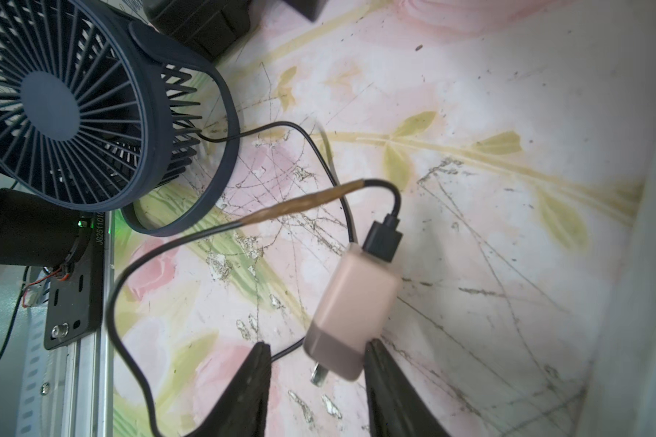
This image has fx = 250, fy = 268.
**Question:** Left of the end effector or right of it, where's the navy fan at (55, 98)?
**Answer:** Looks like left.

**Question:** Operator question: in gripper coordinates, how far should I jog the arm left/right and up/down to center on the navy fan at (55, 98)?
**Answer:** Move 16.0 centimetres left and 8.1 centimetres up.

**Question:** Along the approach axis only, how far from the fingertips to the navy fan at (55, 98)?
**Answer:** 10.0 centimetres or so.

